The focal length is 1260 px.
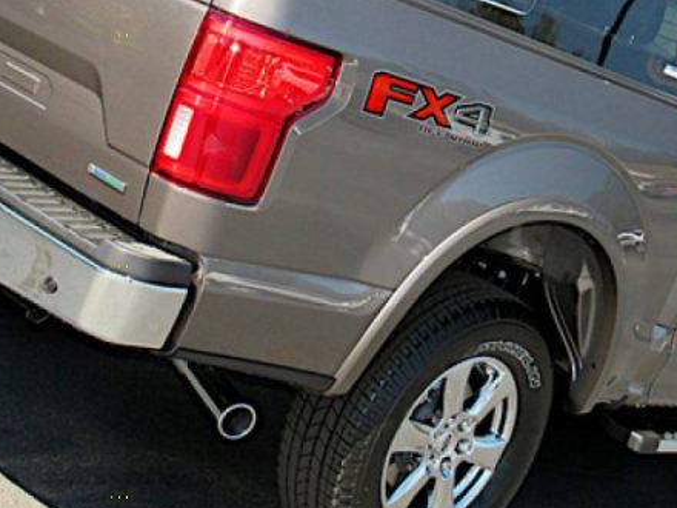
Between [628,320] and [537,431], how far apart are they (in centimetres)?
44

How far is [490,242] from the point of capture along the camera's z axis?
3435mm

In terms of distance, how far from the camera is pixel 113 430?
13.5ft

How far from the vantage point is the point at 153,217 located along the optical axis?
2.84 metres

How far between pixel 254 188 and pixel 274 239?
0.45ft

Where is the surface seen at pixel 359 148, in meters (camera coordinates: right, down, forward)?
(0.05, -0.24, 2.92)

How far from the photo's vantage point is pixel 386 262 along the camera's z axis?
3.06 m

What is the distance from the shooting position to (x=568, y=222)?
340cm

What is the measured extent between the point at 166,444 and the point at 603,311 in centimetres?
147

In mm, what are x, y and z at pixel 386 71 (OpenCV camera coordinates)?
(113, -425, 2914)

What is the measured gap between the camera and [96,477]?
3760mm

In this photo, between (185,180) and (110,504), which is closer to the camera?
(185,180)

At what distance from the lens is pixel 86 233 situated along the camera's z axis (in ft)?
9.37

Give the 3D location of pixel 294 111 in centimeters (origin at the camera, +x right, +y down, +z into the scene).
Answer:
(-10, -32, 281)

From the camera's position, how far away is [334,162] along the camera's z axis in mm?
2892

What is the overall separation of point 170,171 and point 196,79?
8.4 inches

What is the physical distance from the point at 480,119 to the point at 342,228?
472 mm

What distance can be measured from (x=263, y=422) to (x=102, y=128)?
6.43ft

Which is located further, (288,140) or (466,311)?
(466,311)

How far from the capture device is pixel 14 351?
454cm

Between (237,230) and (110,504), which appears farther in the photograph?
(110,504)
